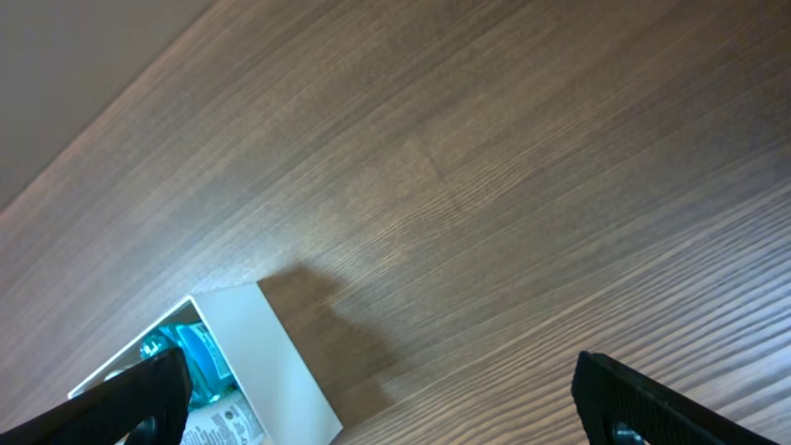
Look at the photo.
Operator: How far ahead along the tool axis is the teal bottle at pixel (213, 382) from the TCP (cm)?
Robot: 18.3
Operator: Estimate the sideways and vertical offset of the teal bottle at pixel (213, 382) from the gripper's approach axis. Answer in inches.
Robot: left: 6.1, down: 7.8
